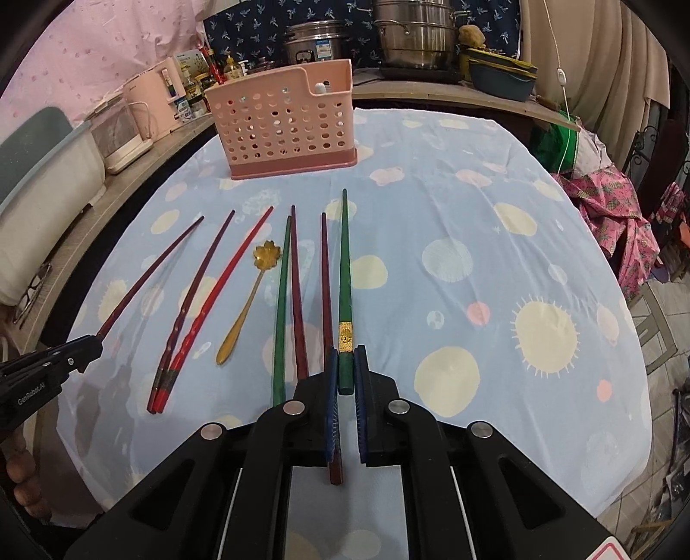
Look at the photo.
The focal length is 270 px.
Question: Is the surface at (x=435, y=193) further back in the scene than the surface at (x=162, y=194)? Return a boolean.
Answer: false

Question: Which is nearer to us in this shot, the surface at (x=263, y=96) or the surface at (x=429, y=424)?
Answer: surface at (x=429, y=424)

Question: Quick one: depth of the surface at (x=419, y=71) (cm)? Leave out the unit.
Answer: 61.3

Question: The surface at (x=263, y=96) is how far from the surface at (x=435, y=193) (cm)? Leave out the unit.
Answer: 23.1

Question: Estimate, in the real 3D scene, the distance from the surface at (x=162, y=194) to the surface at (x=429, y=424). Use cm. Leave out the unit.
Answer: 49.7

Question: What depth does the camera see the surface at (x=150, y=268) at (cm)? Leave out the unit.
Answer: 25.3

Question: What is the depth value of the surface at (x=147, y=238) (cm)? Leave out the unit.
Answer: 29.3

